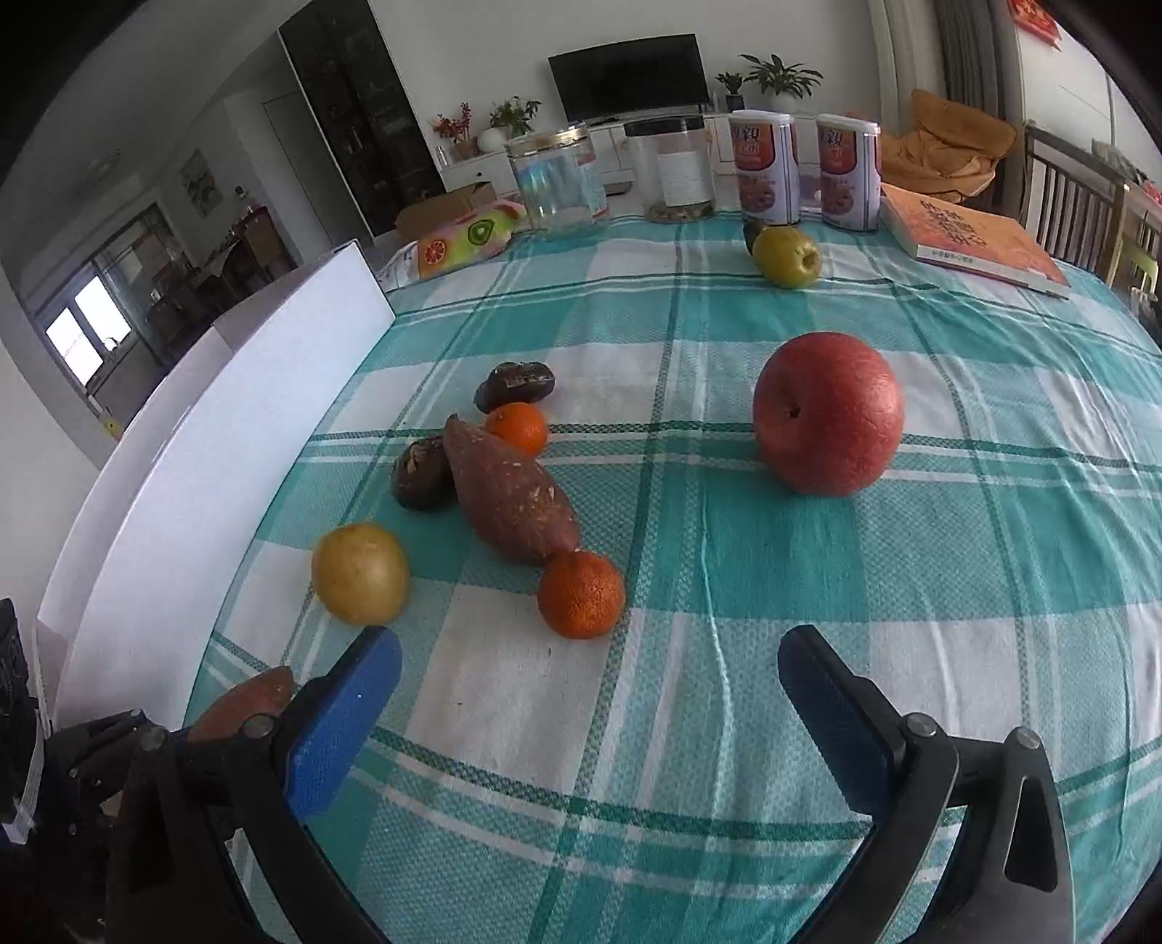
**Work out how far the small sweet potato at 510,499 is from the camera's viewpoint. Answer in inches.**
Approximately 6.9 inches.

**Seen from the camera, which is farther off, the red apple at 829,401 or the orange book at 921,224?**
The orange book.

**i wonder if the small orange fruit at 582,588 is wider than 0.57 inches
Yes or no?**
Yes.

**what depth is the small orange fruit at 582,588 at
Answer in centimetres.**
Approximately 15.3 centimetres.

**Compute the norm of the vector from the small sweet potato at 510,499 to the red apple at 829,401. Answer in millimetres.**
Approximately 127 millimetres.

